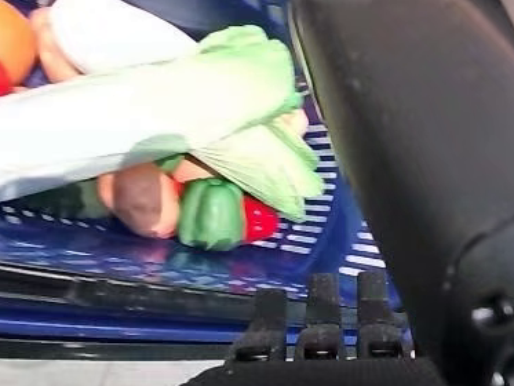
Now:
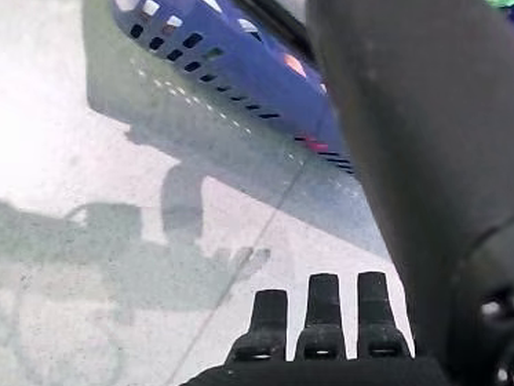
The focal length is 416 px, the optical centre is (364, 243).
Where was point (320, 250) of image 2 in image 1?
hidden
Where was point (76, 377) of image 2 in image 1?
out of view
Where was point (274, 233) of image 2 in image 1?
hidden
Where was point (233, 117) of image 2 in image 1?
hidden
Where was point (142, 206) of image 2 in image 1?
hidden
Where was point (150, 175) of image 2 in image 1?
hidden
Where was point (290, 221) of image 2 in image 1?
hidden
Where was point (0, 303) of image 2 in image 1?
out of view
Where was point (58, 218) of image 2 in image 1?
out of view
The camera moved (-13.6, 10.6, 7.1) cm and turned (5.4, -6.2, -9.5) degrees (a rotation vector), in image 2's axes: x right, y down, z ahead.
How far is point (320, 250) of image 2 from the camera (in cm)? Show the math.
Same point in image 1: hidden, so can't triangulate
Depth by eye: about 56.1 cm
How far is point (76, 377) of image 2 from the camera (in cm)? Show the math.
Same point in image 1: out of view, so can't triangulate
Depth by eye: about 40.9 cm
